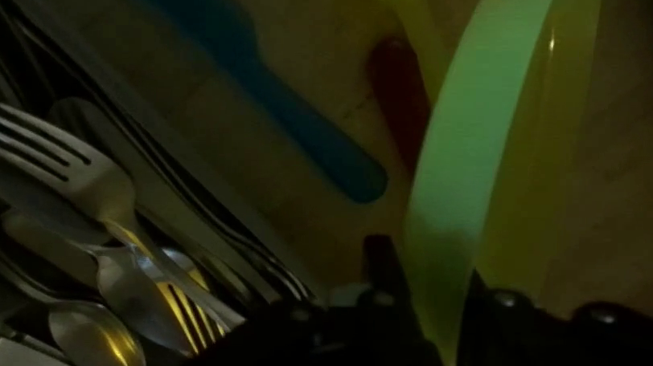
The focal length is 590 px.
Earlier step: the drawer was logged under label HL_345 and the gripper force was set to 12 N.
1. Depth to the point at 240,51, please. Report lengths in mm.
249
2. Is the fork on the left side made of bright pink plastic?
No, the fork on the left is silver-coloured metal.
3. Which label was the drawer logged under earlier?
HL_345
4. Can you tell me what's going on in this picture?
It's a dim close-up of metal forks and spoons piled on the left, with blue, red, yellow and pale green items on a brownish surface and dark gripper parts along the bottom edge.
